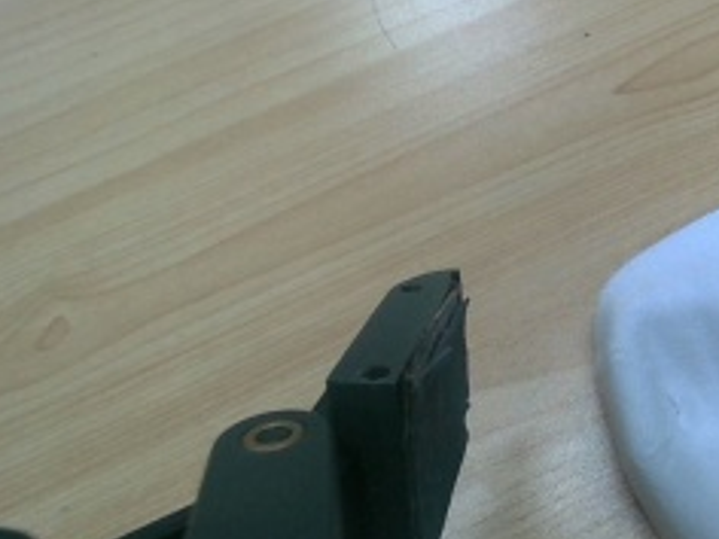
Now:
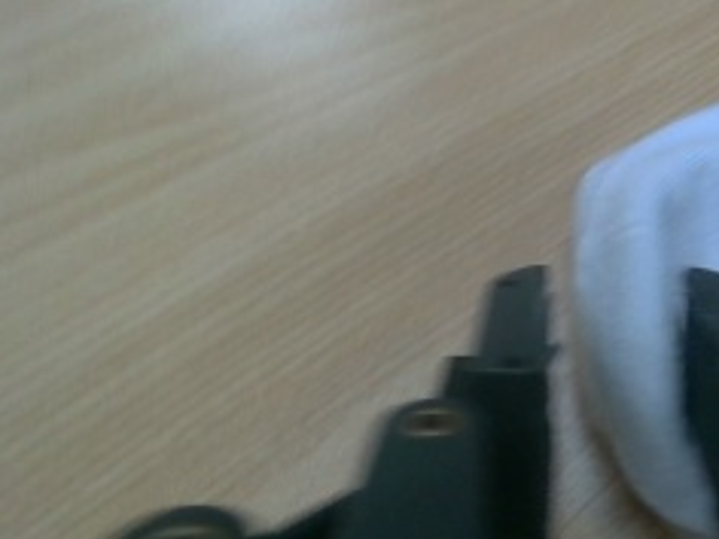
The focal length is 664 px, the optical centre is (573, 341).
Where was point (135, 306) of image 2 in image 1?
out of view
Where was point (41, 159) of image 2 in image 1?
hidden
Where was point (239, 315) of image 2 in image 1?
out of view
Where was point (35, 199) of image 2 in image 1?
hidden
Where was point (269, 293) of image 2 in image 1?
out of view
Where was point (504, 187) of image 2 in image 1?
out of view
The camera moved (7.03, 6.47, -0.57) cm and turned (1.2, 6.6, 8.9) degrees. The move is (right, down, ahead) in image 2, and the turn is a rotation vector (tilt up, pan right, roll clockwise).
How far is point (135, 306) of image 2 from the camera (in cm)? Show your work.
Match in image 1: out of view, so can't triangulate
Depth by eye ≈ 13.4 cm
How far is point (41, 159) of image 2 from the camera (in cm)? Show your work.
Match in image 1: hidden, so can't triangulate
Depth by eye ≈ 14.9 cm
